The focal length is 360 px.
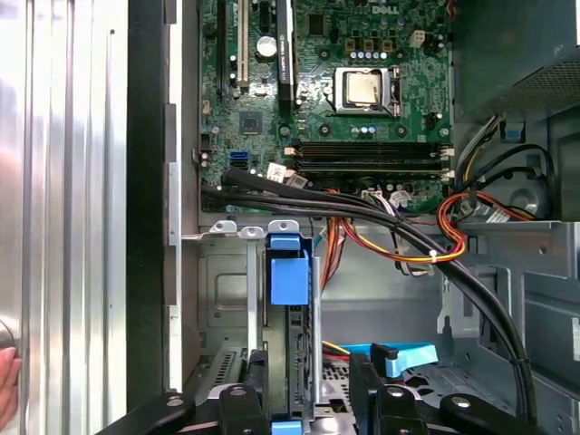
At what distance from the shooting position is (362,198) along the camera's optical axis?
319mm

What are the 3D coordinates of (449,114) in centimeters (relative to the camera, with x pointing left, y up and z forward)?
(-16.1, 10.9, 36.0)

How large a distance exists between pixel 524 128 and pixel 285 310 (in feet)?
1.060

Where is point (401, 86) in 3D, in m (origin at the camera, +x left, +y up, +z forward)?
(-0.108, 0.132, 0.348)

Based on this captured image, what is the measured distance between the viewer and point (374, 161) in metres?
0.339

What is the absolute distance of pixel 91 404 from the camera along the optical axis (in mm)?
353

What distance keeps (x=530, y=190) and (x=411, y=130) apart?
0.139 meters

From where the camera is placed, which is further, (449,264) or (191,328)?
(191,328)

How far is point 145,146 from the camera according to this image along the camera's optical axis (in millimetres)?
185

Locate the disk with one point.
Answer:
[291,349]

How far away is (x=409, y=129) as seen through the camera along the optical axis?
34.9cm

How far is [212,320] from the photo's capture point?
350 millimetres

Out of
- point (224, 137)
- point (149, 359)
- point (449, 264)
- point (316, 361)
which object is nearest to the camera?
point (149, 359)

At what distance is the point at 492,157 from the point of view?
1.175ft

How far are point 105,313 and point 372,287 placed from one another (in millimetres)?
267

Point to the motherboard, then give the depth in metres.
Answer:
(316,109), 0.346 metres

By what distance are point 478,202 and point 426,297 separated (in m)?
0.110

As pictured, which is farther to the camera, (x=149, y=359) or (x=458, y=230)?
(x=458, y=230)

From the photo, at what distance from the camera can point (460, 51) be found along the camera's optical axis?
0.347 meters
